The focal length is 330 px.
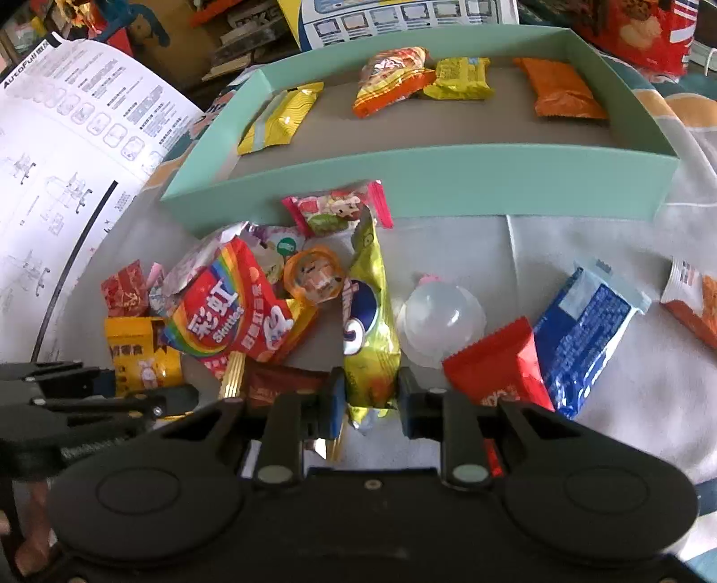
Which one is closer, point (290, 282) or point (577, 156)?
point (577, 156)

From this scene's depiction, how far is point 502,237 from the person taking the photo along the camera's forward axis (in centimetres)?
19.7

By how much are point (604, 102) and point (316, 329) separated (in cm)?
31.4

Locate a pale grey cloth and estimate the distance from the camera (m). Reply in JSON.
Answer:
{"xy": [559, 233], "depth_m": 0.187}

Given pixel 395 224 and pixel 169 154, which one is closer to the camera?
pixel 395 224

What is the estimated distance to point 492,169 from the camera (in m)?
0.17

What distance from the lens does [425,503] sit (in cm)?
4.8

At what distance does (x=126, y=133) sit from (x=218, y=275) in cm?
44.3

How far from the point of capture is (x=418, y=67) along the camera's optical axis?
0.916ft

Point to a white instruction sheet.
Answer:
(58,148)

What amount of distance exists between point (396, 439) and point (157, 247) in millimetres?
301

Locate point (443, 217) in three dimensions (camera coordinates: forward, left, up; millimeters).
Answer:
(216, -48, 53)

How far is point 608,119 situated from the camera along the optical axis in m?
0.21

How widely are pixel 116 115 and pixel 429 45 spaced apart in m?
0.49

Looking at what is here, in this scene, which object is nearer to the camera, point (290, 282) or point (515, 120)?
point (290, 282)

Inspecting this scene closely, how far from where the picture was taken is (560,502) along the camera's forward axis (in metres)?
0.04

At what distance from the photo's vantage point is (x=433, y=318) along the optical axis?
0.18 m

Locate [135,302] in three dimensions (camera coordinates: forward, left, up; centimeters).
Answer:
(24.1, 21.0, -0.6)

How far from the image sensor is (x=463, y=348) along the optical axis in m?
0.17
